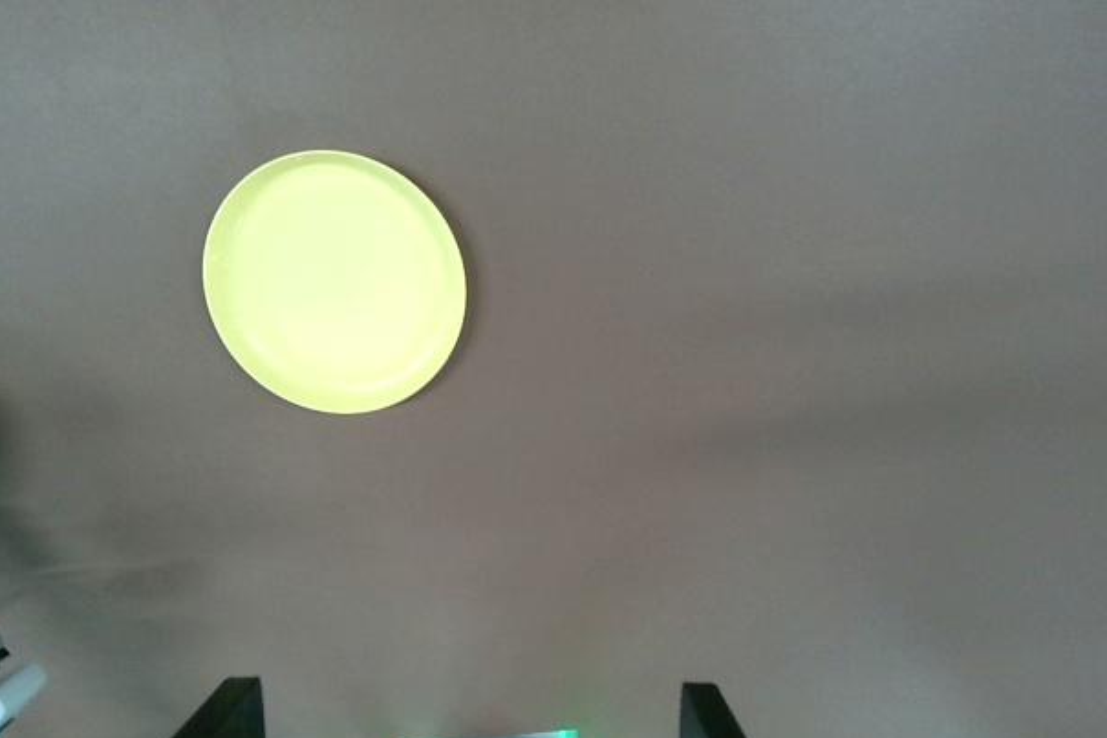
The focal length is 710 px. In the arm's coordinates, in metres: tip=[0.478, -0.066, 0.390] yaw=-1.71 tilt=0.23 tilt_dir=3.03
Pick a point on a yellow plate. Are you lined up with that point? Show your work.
Yellow plate: at (333, 279)
Going straight down, the gripper lands at: (502, 342)
Gap right in the image ≈ -0.121 m
Gap up in the image ≈ 0.050 m
Image right, in the arm's axes = (cos(yaw), sin(yaw)) = (cos(-1.71), sin(-1.71)) = (-0.139, -0.990)
Image up, in the arm's axes = (-sin(yaw), cos(yaw)) = (0.990, -0.139)
Move = gap right × image right + gap up × image up = -0.121 × (-0.139, -0.990) + 0.050 × (0.990, -0.139) = (0.066, 0.113) m
Goal = tip + move = (0.478, -0.066) + (0.066, 0.113) = (0.544, 0.047) m
Distance to move = √(0.066² + 0.113²) = 0.131 m
Lined up (within 0.02 m)? 0.131 ≥ 0.02, so no
